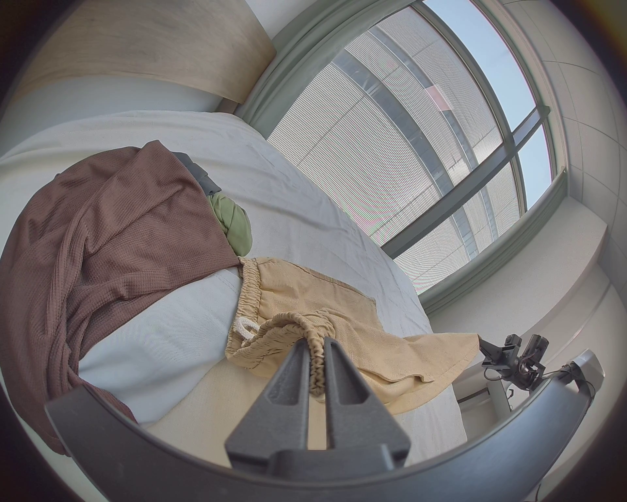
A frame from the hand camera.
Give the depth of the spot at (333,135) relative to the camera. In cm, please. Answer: 100 centimetres.
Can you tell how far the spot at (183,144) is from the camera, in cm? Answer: 32 centimetres.
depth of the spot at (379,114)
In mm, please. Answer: 906 millimetres.
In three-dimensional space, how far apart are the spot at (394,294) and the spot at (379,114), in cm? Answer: 114 centimetres.
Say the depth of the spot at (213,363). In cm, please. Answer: 15 centimetres.
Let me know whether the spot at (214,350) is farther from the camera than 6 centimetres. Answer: Yes.
